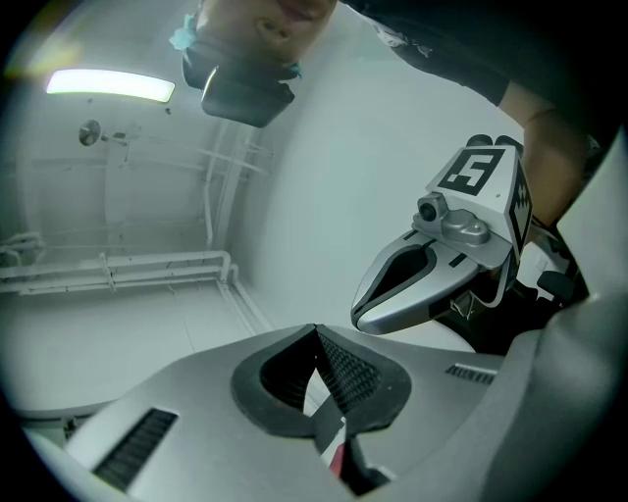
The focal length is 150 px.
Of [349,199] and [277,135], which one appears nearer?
[349,199]

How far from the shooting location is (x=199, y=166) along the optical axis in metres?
1.485

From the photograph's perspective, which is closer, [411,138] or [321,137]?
[411,138]

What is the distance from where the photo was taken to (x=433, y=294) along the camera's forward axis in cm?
8.5

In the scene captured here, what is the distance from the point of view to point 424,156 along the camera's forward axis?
768 millimetres

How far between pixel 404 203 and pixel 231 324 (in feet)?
6.150

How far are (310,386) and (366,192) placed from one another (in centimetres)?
170.9

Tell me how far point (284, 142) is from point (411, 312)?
2.025 meters

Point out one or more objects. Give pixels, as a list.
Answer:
- ceiling light (109,85)

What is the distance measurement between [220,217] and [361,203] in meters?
1.841

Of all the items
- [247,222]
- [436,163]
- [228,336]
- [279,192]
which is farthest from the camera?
[247,222]

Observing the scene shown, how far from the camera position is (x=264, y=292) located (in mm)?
1826

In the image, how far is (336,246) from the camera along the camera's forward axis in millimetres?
1219

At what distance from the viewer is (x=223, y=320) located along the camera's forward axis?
4.317ft

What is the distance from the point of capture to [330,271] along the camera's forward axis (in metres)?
1.264

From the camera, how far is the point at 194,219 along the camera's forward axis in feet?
5.827

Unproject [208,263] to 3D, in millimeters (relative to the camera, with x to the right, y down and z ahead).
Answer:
(-1387, 144, 1702)

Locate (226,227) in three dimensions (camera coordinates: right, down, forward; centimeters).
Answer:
(-130.3, -36.2, 199.1)
